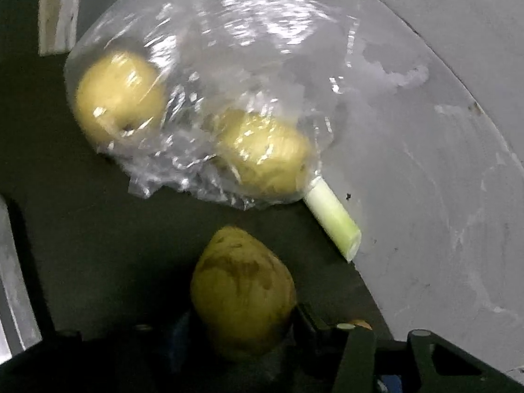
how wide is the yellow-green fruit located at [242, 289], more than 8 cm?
Nope
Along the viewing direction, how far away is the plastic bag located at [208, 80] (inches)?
6.7 in
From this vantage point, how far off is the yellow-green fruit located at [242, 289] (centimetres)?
14.3 cm
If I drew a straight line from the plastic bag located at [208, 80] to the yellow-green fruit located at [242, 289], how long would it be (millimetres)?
109 mm
